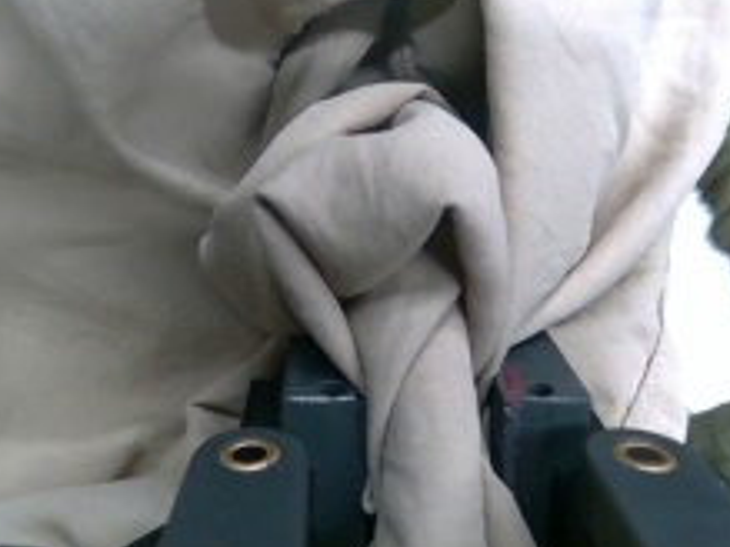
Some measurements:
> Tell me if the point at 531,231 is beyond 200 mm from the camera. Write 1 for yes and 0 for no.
0
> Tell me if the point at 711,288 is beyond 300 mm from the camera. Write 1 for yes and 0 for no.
0
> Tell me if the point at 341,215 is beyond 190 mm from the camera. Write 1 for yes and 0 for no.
0
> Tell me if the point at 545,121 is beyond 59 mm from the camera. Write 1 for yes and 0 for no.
1
